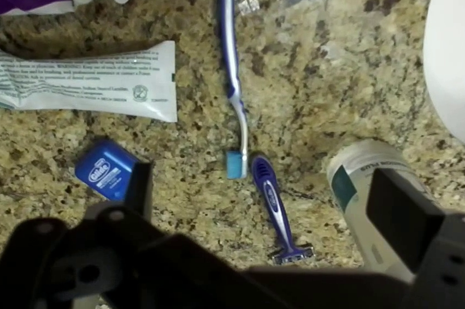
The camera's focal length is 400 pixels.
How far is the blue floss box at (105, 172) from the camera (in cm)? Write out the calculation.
True size ≈ 4.0 cm
Opposite edges: (94, 189), (122, 147)
Size in pixels = √((122 − 94)² + (189 − 147)²) = 50 px
Distance = focal length × true size / size in pixels = 400 × 4.0 / 50 = 32.0 cm
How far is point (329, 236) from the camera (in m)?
0.37
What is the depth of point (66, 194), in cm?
33.9
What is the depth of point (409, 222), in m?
0.13
